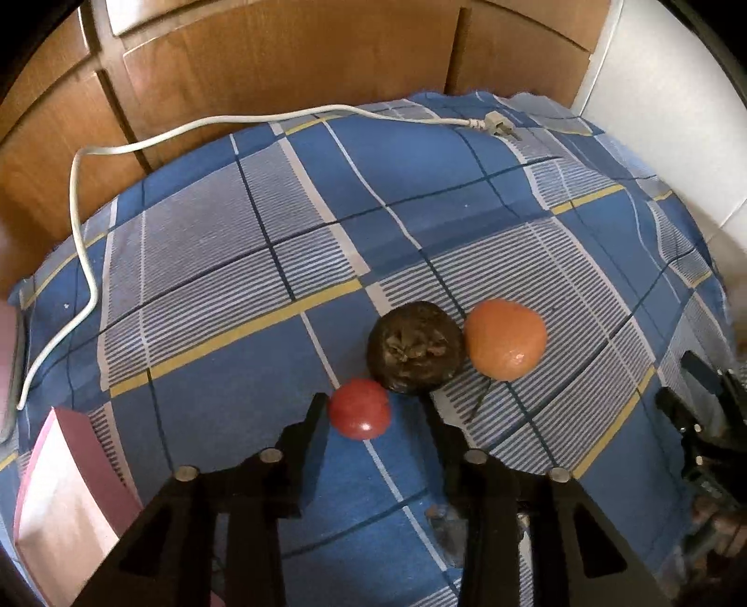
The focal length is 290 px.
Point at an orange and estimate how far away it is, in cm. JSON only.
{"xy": [504, 334], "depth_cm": 11.3}
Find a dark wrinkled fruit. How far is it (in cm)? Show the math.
Position in the image: (416, 346)
Edge pixels: (366, 357), (463, 338)
Apparent span = sqrt((463 - 366)^2 + (357 - 338)^2) = 99 px
Actual span: about 4.4 cm
Distance from the camera = focal length * actual span / apparent span = 290 * 4.4 / 99 = 12.9 cm
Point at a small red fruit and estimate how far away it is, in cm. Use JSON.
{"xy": [359, 407], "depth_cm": 10.5}
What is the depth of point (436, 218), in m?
0.180
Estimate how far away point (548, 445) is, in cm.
12.2
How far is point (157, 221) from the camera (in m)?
0.168
